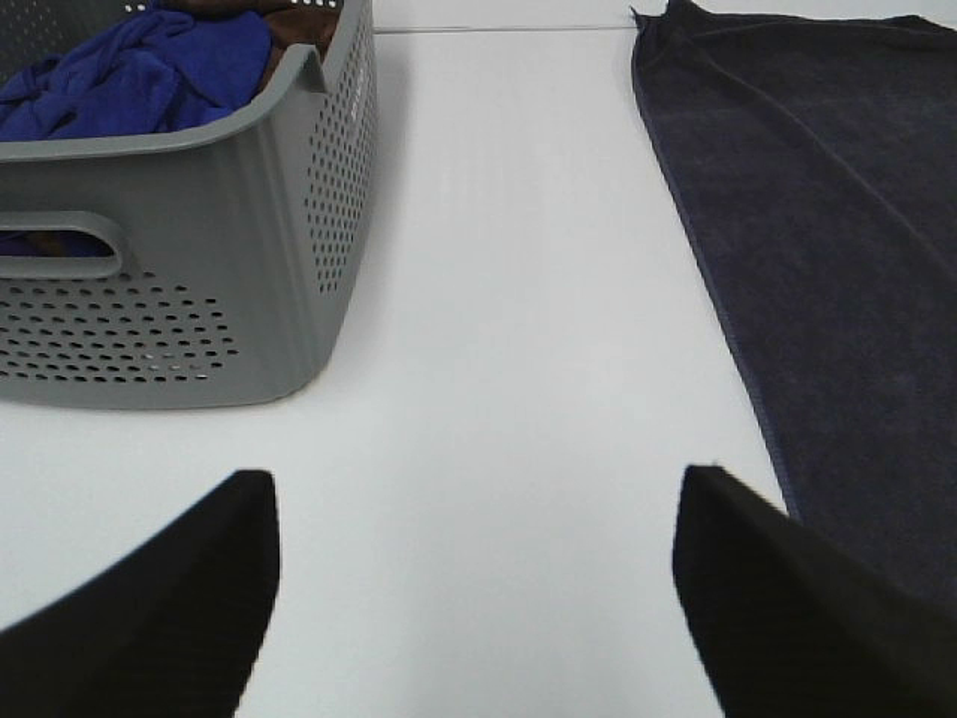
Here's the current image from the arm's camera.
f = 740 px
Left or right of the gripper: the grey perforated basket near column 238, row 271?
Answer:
For the grey perforated basket near column 238, row 271, it's left.
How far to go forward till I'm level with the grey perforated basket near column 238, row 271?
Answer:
I'd say 0.220 m.
